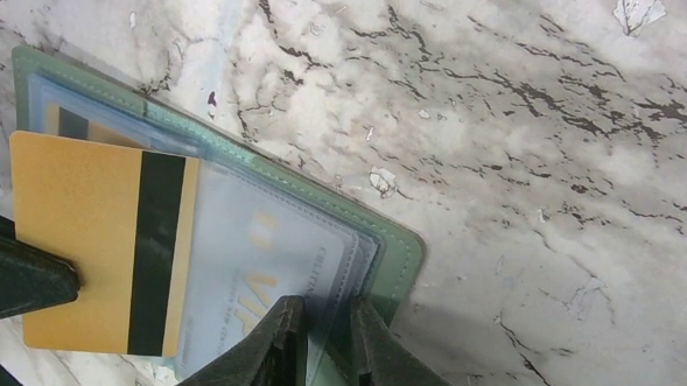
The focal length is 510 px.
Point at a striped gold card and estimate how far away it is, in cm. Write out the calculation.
Location: (104, 196)
Edges: (17, 238), (189, 257)
Size in pixels = √((189 - 17)² + (257 - 238)²) = 173 px
Physical size ≈ 5.4 cm
Distance = focal length × physical size / size in pixels = 510 × 5.4 / 173 = 15.9 cm
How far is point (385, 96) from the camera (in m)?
0.13
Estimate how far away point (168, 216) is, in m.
0.17
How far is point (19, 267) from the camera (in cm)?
15.6
